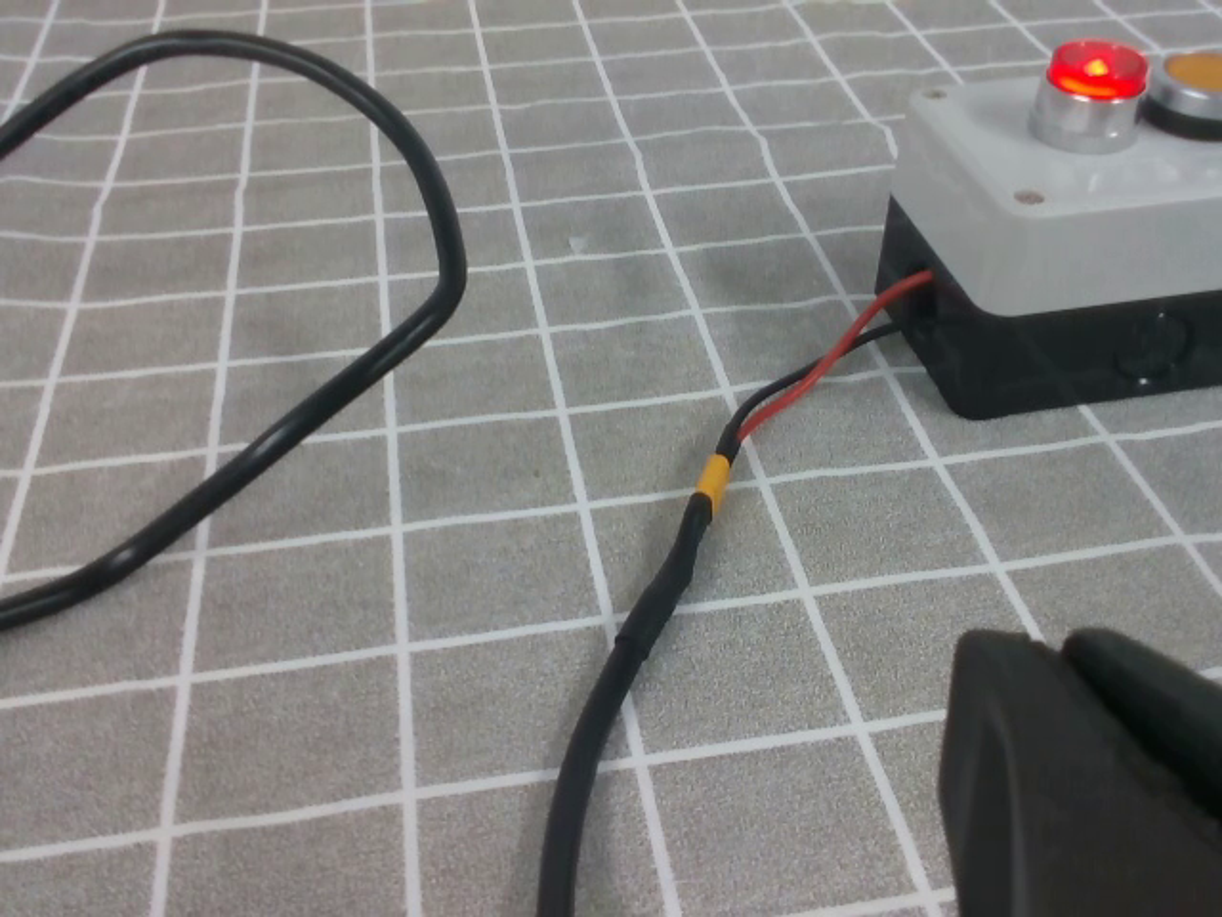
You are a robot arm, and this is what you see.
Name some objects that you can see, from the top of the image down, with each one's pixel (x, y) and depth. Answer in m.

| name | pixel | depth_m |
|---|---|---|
| black cable | [304, 419] | 0.267 |
| black cable | [728, 446] | 0.306 |
| black cable | [655, 606] | 0.270 |

